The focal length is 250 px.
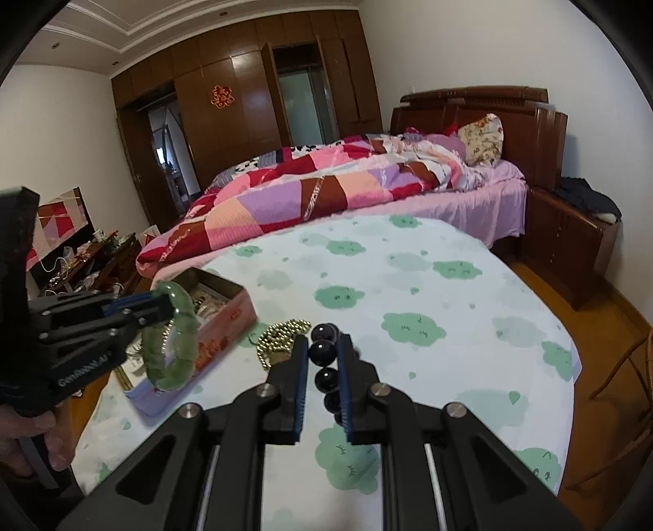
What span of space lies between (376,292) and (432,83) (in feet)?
8.27

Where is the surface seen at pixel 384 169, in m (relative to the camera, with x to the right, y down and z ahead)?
(0.297, -0.494, 1.032)

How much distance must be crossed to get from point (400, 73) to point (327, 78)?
0.92 metres

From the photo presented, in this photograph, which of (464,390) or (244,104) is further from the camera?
(244,104)

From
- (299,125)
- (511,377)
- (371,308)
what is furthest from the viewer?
(299,125)

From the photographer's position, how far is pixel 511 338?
0.19m

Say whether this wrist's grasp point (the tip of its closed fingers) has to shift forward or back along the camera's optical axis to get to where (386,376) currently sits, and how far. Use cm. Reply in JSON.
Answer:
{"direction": "forward", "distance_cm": 8.2}

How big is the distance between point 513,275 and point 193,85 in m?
3.62

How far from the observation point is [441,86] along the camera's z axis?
1564mm

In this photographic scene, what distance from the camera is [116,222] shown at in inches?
80.54

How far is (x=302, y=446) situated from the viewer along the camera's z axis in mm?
168

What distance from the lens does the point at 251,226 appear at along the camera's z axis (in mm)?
888

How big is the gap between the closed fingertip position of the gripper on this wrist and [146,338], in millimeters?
119

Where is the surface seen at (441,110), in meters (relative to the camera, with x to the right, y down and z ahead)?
(1.026, -1.399, 1.550)

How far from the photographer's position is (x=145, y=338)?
13.7 centimetres

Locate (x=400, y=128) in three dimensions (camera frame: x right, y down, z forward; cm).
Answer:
(85.9, -157.3, 216.8)

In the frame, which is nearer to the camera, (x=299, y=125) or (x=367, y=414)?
(x=367, y=414)

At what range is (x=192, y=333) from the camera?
0.446ft

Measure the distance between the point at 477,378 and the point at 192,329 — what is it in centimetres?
22.8

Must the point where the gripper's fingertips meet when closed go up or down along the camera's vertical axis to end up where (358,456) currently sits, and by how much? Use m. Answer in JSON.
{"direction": "down", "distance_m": 0.099}

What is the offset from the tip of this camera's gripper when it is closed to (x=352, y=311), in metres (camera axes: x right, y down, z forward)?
(0.039, 0.002, 0.162)

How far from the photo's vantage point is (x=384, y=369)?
0.22 m

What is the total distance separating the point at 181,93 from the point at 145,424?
3.58 meters

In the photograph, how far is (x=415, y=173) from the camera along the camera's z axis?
1016 millimetres

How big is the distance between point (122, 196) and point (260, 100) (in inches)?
82.50

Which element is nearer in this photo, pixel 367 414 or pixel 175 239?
pixel 367 414

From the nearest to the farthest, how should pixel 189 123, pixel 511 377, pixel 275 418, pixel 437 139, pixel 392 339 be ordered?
pixel 275 418, pixel 511 377, pixel 392 339, pixel 437 139, pixel 189 123
